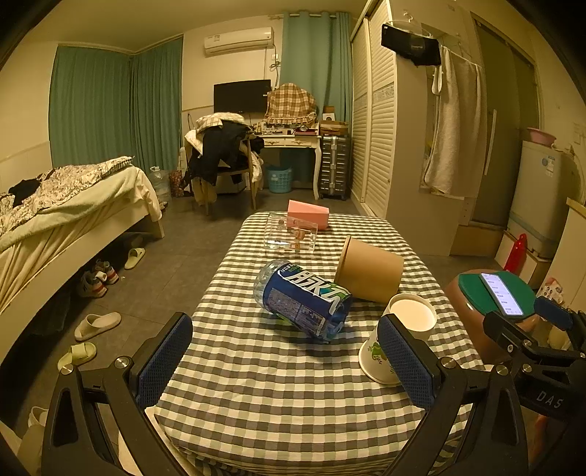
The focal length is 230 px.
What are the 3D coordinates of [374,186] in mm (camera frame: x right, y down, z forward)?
(714, -507, 1636)

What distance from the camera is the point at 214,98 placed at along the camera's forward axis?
7.459 ft

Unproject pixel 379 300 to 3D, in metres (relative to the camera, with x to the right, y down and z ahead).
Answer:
(0.130, 0.067, 0.283)

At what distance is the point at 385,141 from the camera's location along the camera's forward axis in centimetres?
136.2

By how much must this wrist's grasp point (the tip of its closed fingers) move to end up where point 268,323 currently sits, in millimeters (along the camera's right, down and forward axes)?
(-20, 58, 146)

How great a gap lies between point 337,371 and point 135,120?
12.836ft

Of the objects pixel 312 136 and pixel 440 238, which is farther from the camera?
pixel 312 136

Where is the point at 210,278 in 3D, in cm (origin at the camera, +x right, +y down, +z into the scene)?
(-40.5, 14.9, 118.8)

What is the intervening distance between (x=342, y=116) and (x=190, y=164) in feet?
5.937

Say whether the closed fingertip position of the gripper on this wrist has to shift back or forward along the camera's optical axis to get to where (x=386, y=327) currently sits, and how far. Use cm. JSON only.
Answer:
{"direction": "back", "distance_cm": 3.2}

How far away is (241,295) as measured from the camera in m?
0.325

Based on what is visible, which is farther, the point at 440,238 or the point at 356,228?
the point at 440,238

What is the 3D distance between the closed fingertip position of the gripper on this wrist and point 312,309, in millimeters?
104

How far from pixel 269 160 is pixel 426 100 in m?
2.047

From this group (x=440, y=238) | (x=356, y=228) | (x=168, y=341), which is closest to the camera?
(x=168, y=341)

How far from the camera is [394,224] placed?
131.9 centimetres

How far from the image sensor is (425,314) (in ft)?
0.588

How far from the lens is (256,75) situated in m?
2.138

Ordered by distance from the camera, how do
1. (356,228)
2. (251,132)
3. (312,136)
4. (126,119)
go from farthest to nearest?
(126,119) > (312,136) > (251,132) > (356,228)

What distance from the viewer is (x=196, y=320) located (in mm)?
278

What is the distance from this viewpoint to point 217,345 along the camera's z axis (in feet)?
0.794

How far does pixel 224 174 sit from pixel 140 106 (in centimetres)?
232.2

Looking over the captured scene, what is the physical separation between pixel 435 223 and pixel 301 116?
184.1 centimetres

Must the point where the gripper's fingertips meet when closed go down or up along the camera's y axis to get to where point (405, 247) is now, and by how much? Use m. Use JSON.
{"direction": "up", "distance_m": 0.042}

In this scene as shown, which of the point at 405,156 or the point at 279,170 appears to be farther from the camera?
the point at 279,170

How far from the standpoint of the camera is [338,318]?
0.233 meters

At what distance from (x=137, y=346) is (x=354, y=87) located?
2968mm
